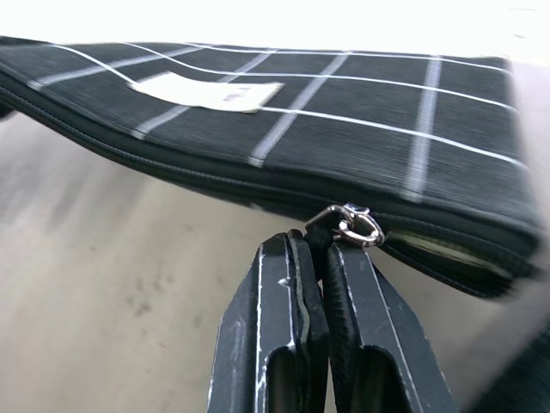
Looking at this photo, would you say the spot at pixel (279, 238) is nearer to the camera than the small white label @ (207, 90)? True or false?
True
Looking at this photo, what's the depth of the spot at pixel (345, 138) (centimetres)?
10.6 centimetres
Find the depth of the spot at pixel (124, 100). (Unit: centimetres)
13.4 centimetres
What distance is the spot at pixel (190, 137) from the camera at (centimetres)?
11.1 centimetres
